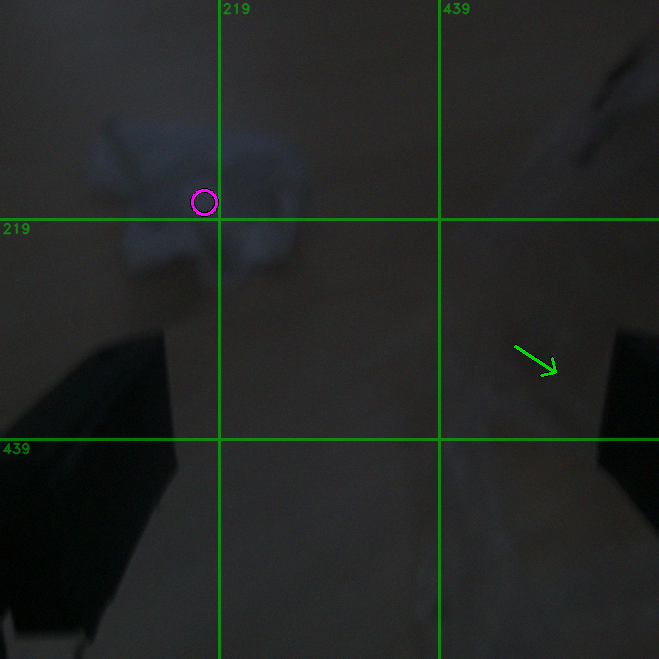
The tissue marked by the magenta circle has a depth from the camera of 22.1cm.
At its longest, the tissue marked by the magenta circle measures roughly 8.9cm.
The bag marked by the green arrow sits 21.6cm from the camera.
